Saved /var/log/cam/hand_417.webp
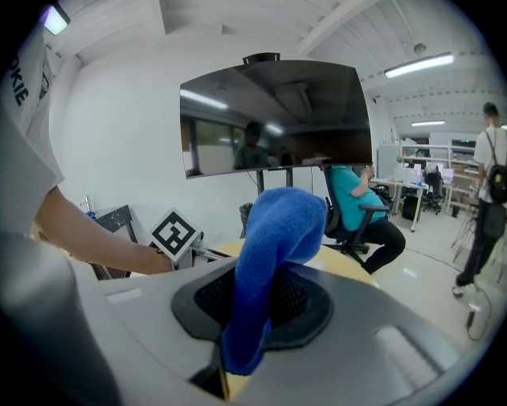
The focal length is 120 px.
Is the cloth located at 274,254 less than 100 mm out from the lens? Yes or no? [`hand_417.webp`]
yes
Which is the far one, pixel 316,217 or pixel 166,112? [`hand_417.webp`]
pixel 166,112
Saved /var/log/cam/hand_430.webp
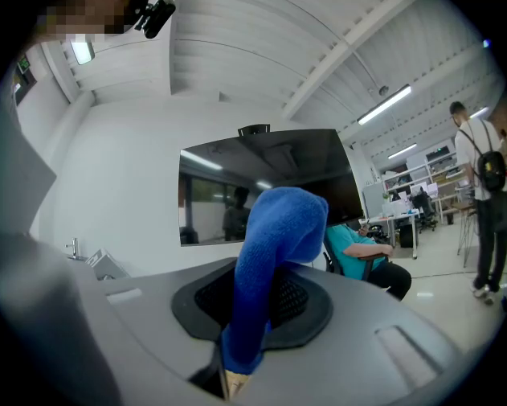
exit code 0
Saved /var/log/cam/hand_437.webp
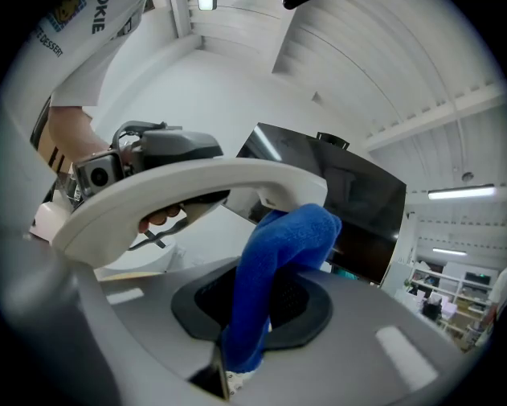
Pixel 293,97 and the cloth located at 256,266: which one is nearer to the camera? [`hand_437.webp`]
the cloth located at 256,266
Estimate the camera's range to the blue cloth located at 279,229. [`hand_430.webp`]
84 mm
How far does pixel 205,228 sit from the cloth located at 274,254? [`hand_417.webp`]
1171 mm
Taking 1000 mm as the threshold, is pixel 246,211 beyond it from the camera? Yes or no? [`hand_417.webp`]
no
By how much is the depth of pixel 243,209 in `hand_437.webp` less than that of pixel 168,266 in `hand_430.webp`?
131 mm
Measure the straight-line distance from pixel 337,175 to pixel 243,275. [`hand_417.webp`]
1067 mm
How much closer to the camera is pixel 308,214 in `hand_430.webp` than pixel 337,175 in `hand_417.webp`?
760 mm
